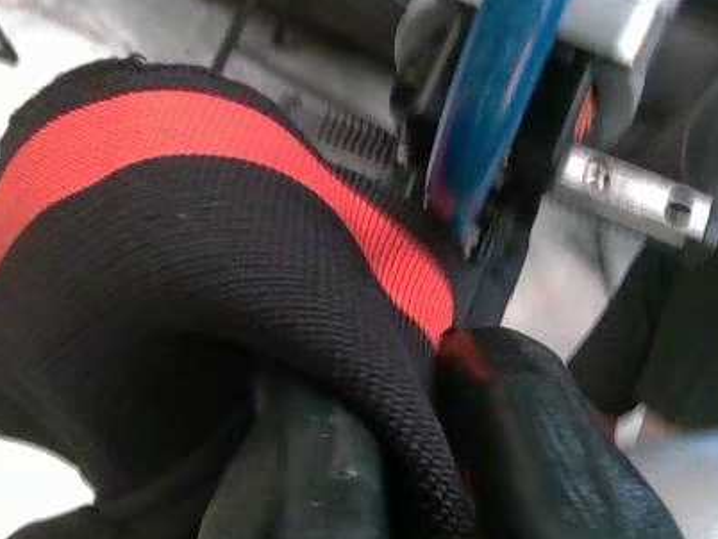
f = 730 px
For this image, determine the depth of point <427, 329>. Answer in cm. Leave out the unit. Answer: 9.9
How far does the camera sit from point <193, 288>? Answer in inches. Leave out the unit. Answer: 3.0
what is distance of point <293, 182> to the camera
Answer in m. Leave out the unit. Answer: 0.093
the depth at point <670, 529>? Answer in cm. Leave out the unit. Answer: 6.3
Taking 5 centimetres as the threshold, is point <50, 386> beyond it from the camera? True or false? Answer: true
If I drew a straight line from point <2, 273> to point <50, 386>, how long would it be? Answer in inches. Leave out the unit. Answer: 0.7
